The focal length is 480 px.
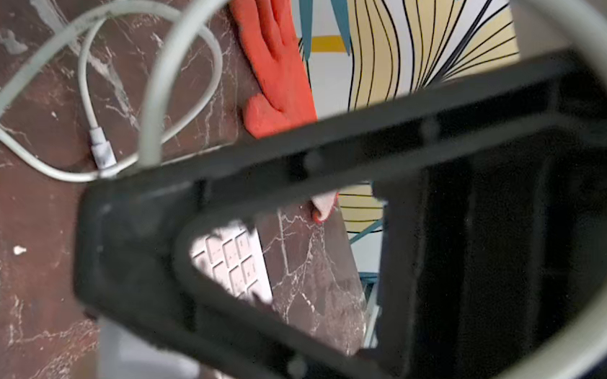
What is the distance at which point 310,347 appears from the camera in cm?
6.4

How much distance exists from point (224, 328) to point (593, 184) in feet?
0.171

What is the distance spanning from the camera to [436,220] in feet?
0.305

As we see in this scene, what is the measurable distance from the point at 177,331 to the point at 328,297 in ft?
1.388

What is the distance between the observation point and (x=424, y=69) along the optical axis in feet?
1.779

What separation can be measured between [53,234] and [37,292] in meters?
0.024

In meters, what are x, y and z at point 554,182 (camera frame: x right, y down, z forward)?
(0.033, 0.000, 0.077)

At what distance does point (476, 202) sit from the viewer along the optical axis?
8.6 cm

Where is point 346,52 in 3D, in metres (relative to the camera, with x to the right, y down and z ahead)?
(0.037, -0.133, 0.552)

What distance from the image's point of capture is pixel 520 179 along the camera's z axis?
79 millimetres

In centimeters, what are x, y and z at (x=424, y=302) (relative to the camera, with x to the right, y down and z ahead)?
(2.0, 1.9, 9.2)

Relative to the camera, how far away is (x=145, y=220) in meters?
0.059

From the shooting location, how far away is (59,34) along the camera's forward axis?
0.655 ft

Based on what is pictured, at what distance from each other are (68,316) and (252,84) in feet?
0.804

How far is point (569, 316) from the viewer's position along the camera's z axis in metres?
0.076

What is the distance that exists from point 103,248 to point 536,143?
0.194 feet

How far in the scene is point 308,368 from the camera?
6.5cm
